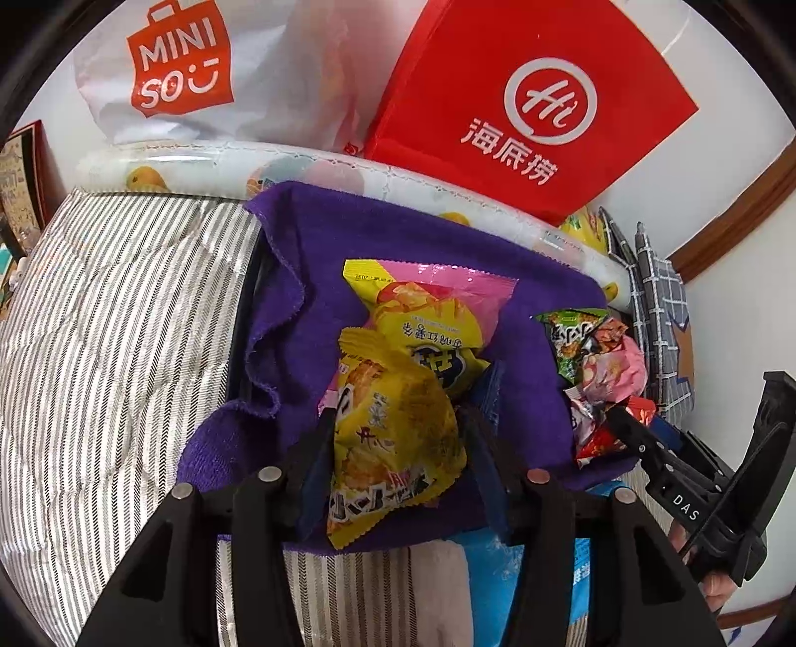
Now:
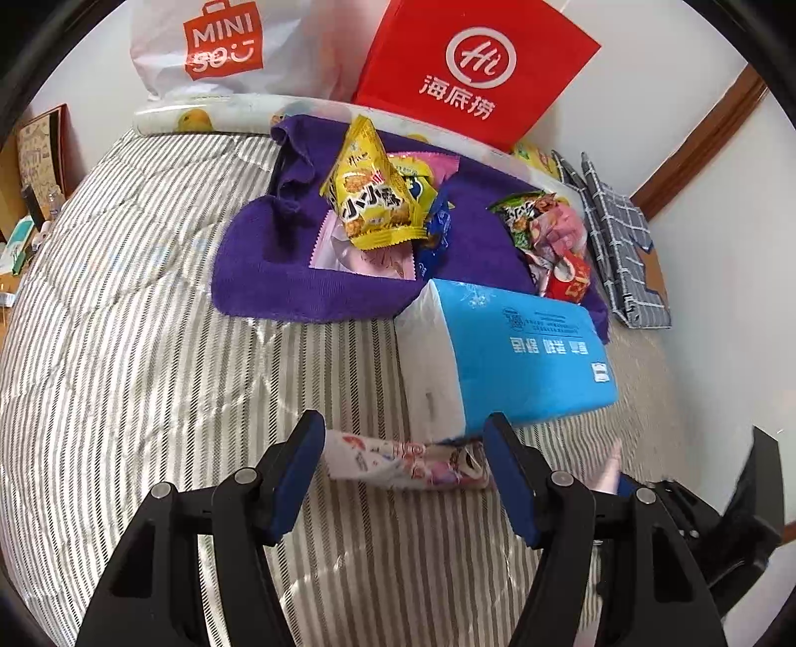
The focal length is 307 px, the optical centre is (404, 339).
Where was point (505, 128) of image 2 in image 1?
[564, 198]
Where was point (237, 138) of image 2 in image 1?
[204, 205]
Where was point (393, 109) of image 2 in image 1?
[423, 167]
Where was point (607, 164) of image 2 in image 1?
[653, 223]
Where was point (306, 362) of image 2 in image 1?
[308, 589]
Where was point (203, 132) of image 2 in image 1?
[161, 193]
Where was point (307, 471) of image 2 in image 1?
on the gripper
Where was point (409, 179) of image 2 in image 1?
[448, 355]
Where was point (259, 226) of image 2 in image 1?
[223, 470]
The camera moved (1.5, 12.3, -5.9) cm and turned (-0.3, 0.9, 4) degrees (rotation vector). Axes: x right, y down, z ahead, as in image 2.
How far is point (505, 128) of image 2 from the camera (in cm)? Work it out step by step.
In image 1: (564, 198)
Lens distortion: too large to triangulate
Estimated depth ≈ 32.2 cm
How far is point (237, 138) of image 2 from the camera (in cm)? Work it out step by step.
In image 1: (204, 205)
Lens distortion: too large to triangulate
Estimated depth ≈ 24.1 cm
